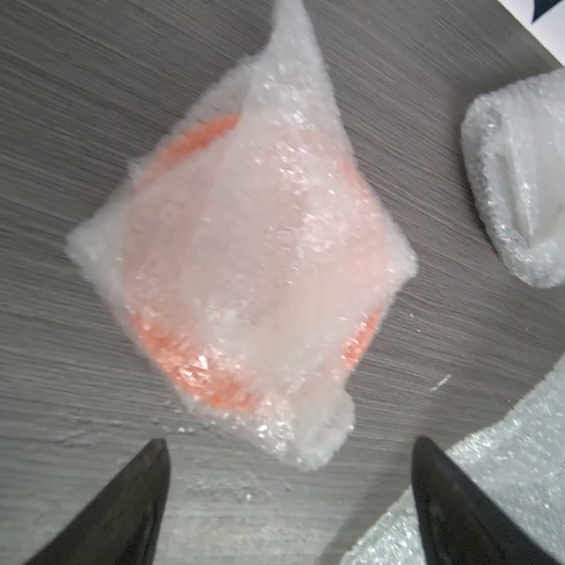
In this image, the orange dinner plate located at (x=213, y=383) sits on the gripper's left.
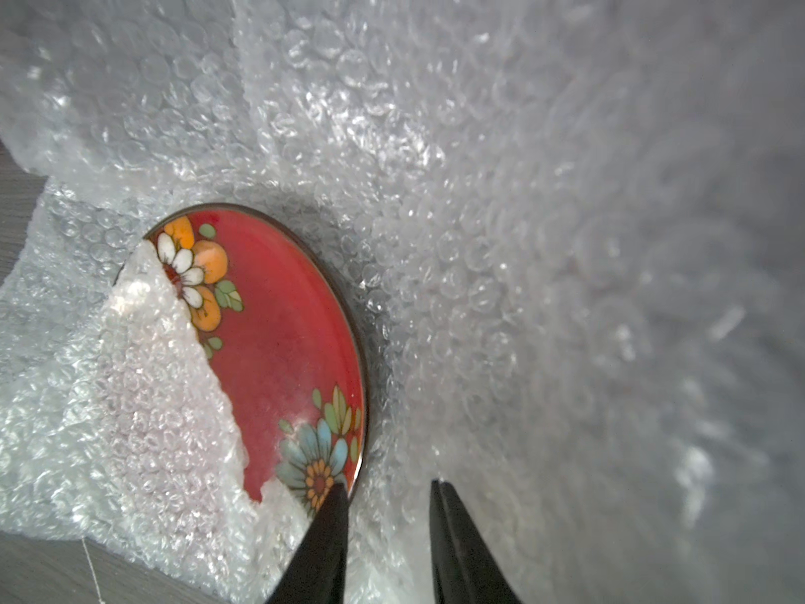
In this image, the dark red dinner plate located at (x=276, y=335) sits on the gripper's left.
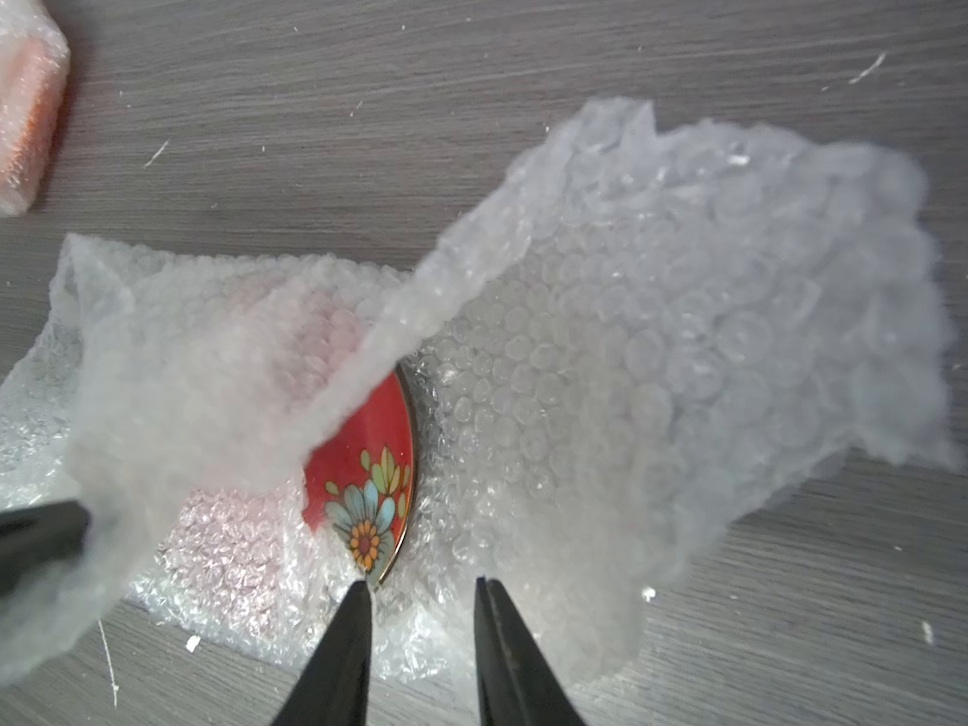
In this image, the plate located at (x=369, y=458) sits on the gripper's left.
